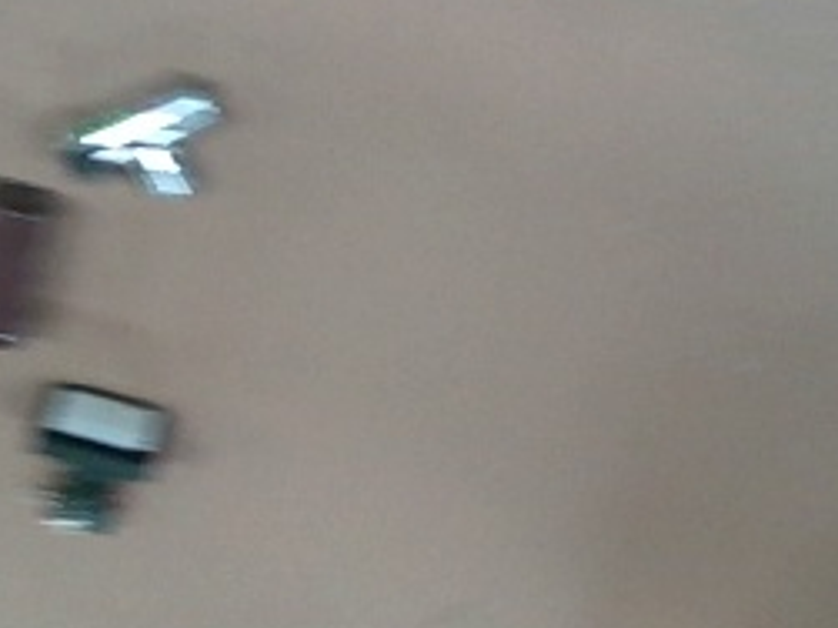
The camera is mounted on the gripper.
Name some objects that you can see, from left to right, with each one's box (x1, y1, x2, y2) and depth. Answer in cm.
black electrical connector: [30, 384, 170, 534], 51.9 cm
shiny metal connector: [60, 80, 224, 200], 48.4 cm

